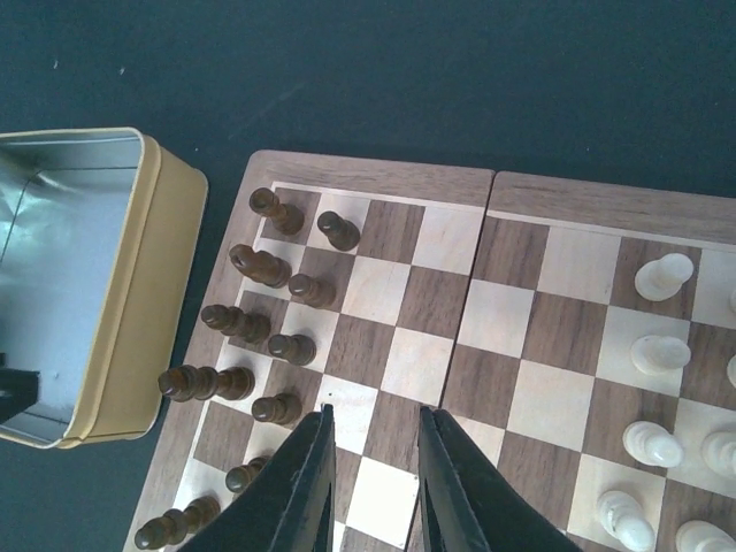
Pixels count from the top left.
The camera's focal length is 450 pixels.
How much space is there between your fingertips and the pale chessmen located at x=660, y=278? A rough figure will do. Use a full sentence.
Measured at the fingertips, my distance to the pale chessmen located at x=660, y=278 is 14 centimeters.
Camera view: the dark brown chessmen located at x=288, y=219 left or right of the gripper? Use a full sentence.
To center on the dark brown chessmen located at x=288, y=219, the arm must translate left.
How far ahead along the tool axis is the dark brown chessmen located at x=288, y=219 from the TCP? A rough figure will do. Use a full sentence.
Measured along the approach axis, the fingertips are short of the dark brown chessmen located at x=288, y=219 by 15 centimeters.
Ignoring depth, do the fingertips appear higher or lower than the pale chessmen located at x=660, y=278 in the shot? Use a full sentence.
In the shot, the fingertips appear lower than the pale chessmen located at x=660, y=278.
